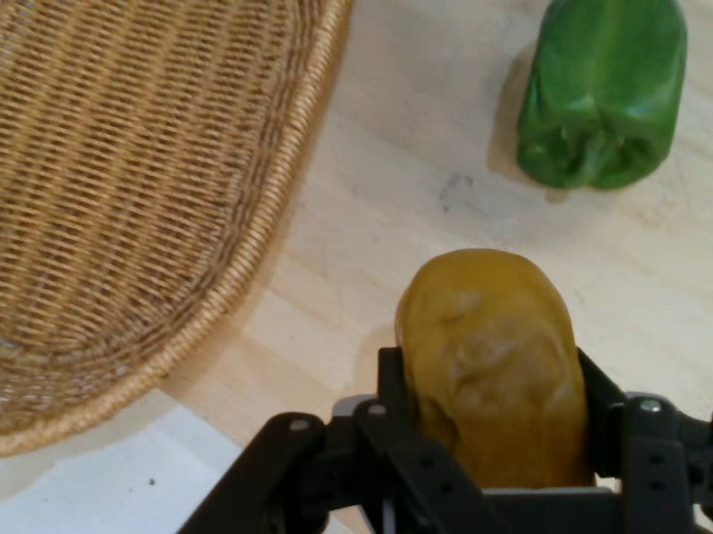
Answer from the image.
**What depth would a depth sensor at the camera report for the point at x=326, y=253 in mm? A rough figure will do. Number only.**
333

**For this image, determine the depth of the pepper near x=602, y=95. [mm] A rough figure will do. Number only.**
266

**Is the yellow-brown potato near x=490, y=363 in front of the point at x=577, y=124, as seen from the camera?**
Yes

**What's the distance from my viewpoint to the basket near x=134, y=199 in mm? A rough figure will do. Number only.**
345

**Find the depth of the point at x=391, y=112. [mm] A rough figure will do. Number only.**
346

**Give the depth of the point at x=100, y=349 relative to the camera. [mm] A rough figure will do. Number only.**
325

